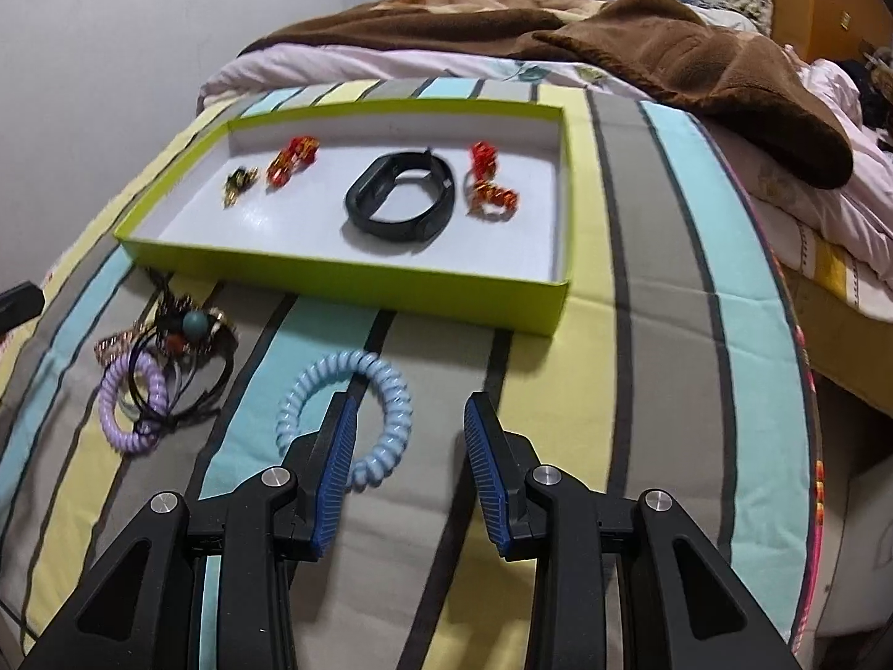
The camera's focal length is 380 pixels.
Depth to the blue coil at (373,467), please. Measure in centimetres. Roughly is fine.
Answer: Close to 12 cm.
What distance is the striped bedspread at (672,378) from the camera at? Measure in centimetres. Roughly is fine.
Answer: 12 cm, roughly.
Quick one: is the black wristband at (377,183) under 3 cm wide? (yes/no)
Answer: no
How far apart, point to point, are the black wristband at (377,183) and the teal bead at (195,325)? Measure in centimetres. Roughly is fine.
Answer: Estimated: 12 cm.
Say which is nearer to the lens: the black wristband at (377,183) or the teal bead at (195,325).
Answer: Looks like the teal bead.
